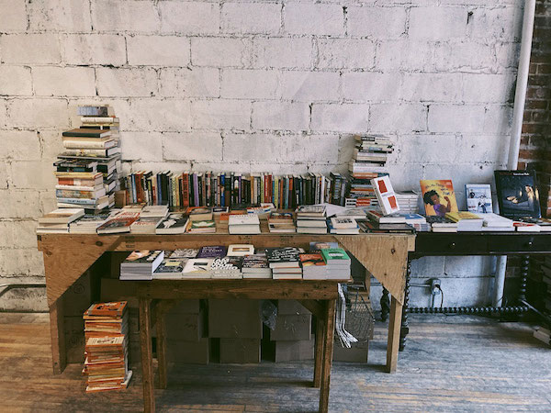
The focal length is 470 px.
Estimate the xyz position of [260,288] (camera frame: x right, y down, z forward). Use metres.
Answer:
(-0.08, 0.43, 2.43)

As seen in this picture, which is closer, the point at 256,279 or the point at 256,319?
the point at 256,279

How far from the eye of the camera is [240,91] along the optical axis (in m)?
3.28

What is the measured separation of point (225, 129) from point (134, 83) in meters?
0.70

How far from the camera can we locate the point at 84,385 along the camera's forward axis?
9.20 feet

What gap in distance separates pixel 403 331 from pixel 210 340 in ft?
4.31

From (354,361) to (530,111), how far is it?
224 centimetres

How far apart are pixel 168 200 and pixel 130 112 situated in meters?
0.69

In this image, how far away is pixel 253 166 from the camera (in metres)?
3.40

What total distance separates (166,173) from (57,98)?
3.05ft

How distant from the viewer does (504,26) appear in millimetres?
3303

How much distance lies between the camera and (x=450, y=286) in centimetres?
375

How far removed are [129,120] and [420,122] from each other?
2096 mm

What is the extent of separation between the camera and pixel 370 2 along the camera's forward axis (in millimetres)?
3199

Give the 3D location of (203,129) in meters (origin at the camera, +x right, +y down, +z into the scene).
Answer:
(-0.52, -0.55, 3.33)

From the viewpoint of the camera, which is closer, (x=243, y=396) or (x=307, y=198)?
(x=243, y=396)

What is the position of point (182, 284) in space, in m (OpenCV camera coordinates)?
(-0.48, 0.40, 2.39)

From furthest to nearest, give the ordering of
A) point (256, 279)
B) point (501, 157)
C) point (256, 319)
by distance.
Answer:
point (501, 157) → point (256, 319) → point (256, 279)

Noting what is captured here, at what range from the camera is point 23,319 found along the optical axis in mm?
3527

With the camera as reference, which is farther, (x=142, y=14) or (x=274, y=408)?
(x=142, y=14)

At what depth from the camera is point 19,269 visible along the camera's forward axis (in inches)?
140

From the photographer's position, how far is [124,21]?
3160 mm

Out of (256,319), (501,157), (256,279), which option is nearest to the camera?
(256,279)
